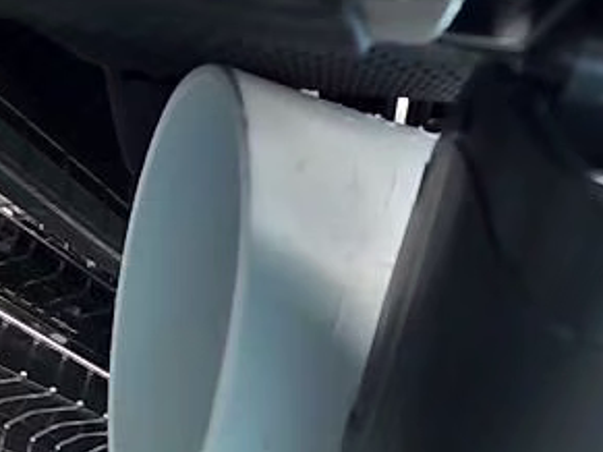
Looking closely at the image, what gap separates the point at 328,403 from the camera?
0.290 ft

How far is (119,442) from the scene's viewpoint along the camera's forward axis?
154mm

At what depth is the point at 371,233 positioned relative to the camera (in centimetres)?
9.1

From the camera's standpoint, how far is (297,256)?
87 millimetres

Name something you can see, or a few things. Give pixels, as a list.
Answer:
- cup (235,326)

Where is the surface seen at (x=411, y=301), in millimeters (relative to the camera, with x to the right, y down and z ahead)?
(11, 8, 62)

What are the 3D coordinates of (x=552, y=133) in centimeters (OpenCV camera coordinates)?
(2.0, -0.7, 4.9)

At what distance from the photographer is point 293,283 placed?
8.7 centimetres

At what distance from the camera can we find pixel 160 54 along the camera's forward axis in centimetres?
11.7

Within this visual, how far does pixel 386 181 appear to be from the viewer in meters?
0.095

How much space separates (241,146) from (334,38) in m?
0.036

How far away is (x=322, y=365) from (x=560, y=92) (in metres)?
0.050

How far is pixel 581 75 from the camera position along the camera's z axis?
5.3cm

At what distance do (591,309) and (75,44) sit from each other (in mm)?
102

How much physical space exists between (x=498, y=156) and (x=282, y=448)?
0.056m
